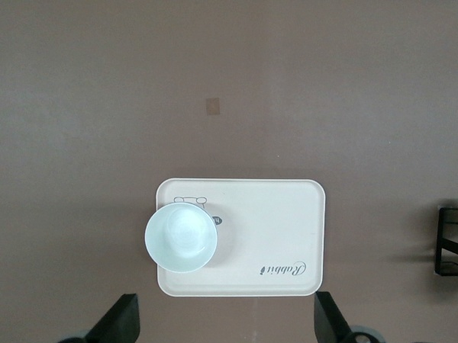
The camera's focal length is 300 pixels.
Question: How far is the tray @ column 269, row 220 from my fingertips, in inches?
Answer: ~15.3 in

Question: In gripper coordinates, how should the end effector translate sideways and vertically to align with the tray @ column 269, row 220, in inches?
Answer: 2.0 in right; 1.4 in down

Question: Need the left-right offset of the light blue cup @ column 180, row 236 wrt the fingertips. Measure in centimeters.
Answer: 10.9 cm left

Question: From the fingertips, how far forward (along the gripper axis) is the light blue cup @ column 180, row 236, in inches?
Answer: ~14.3 in

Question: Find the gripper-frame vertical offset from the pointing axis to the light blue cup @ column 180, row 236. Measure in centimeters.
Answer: 6.0 cm down

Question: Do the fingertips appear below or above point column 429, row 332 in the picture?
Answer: above

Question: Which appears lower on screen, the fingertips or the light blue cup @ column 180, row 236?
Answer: the fingertips

